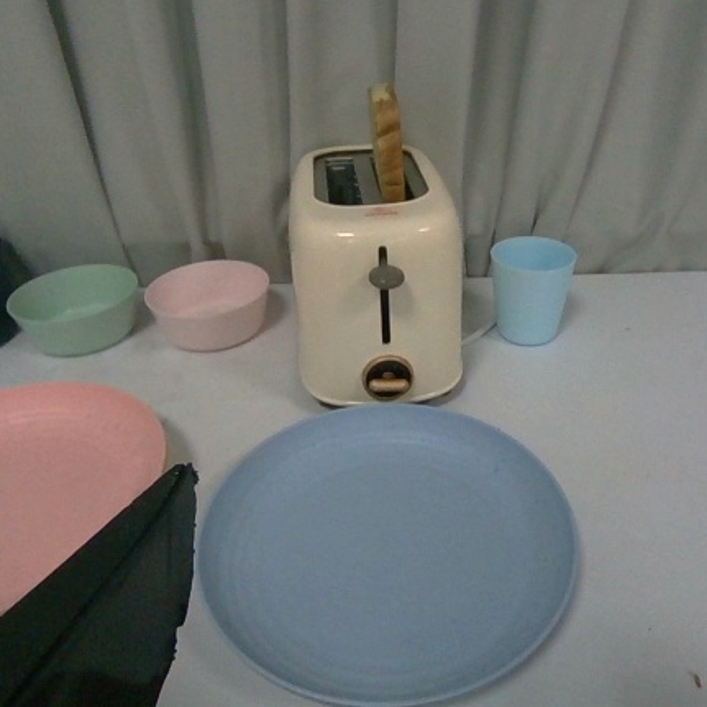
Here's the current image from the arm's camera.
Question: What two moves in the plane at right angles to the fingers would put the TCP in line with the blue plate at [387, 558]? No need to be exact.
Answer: 1 cm left; 26 cm down

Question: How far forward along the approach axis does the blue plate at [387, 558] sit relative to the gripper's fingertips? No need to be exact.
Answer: Approximately 20 cm

